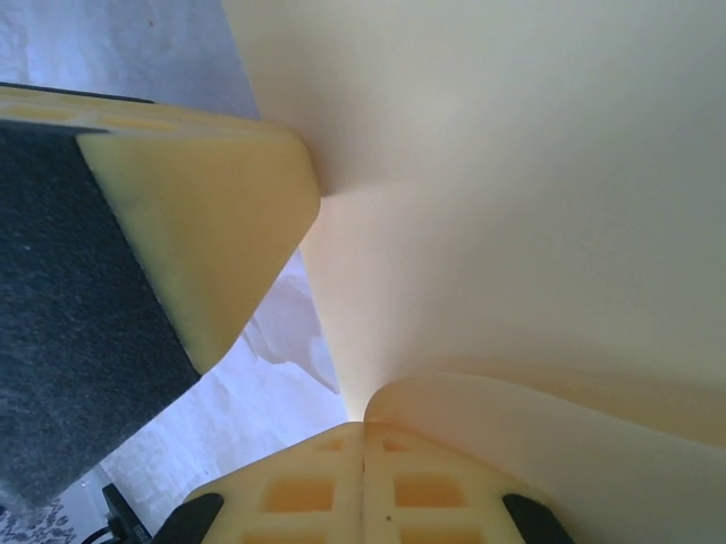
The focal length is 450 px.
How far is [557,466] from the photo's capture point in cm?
7.2

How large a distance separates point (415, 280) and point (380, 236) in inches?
0.41

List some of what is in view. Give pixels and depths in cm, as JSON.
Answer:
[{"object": "sheet", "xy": [512, 204], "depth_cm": 6.3}]

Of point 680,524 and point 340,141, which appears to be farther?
point 340,141

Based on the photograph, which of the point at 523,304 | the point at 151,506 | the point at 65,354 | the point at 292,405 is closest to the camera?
the point at 65,354

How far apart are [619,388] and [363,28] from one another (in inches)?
2.61

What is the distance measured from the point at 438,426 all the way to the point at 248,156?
0.199 feet

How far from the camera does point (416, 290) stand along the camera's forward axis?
0.265 feet

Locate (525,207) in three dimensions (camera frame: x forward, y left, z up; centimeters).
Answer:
(6.2, -2.3, 1.0)

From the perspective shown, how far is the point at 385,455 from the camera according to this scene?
7.5cm

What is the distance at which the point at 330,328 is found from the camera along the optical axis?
0.335 ft

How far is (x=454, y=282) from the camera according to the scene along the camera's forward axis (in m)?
0.07

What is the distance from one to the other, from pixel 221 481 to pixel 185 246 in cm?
3.7

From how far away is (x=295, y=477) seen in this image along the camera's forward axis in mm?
70

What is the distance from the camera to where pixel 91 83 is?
0.498ft

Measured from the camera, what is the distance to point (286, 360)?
120mm

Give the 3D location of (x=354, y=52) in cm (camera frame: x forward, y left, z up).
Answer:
(7.4, 0.1, 3.7)

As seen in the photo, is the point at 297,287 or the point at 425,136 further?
the point at 297,287
